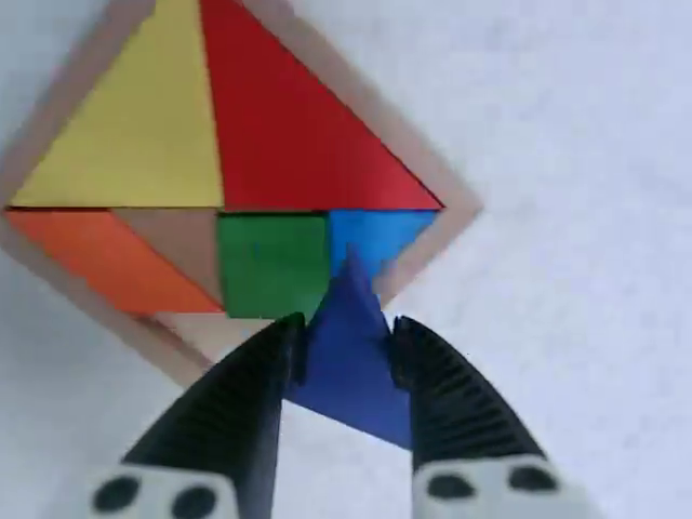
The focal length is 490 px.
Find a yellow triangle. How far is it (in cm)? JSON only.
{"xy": [137, 145], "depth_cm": 14.6}
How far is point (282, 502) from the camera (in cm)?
19.8
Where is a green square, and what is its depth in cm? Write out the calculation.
Position in the image: (275, 256)
Edge pixels: (220, 267), (328, 265)
Size in the image = √((328 - 220)² + (267 - 265)²) = 108 px
True size ≈ 3.5 cm
Depth = focal length · true size / size in the image = 490 · 3.5 / 108 = 15.9 cm
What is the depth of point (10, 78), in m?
0.148
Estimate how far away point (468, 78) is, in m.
0.148
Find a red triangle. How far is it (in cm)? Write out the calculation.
Position in the image: (296, 150)
Edge pixels: (225, 198), (330, 93)
Size in the image = √((330 - 225)² + (198 - 93)²) = 148 px
True size ≈ 4.5 cm
Depth = focal length · true size / size in the image = 490 · 4.5 / 148 = 14.9 cm
